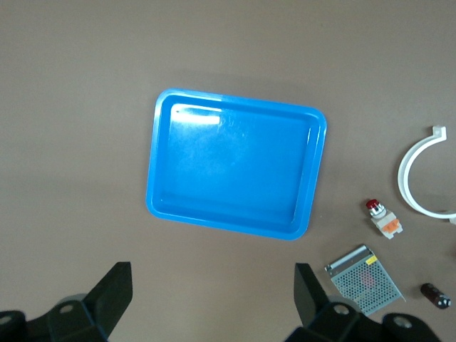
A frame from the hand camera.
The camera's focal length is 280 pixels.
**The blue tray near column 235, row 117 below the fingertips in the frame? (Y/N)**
N

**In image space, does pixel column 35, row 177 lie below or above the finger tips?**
above

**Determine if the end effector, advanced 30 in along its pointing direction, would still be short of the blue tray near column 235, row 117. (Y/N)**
N

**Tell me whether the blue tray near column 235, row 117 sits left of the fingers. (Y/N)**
N

